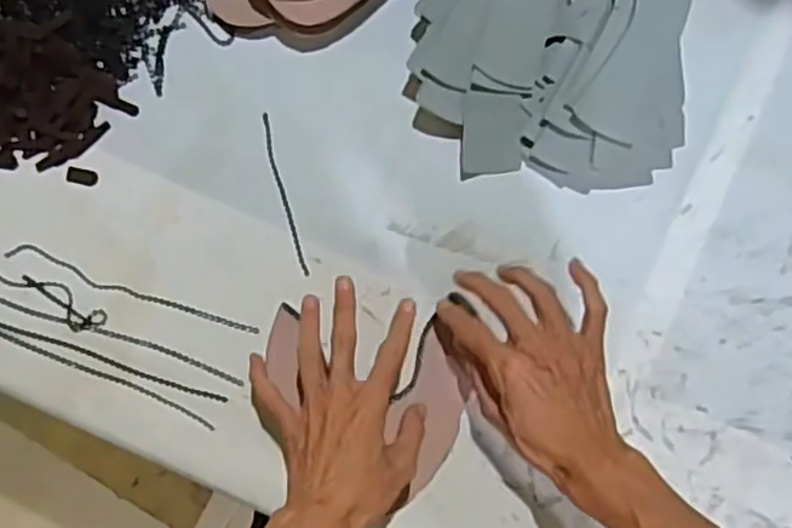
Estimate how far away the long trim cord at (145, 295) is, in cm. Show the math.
Edge pixels: (12, 248), (254, 333)
True span ≈ 21.8 cm
Apparent span = √((254 − 12)² + (333 − 248)²) = 256 px
Focal length ≈ 750 px
Distance from the camera = focal length × true span / apparent span = 750 × 21.8 / 256 = 63.9 cm
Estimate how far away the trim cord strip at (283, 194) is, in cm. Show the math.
Edge pixels: (262, 114), (304, 276)
True span ≈ 14.1 cm
Apparent span = √((304 − 262)² + (276 − 114)²) = 167 px
Distance from the camera = focal length × true span / apparent span = 750 × 14.1 / 167 = 63.3 cm
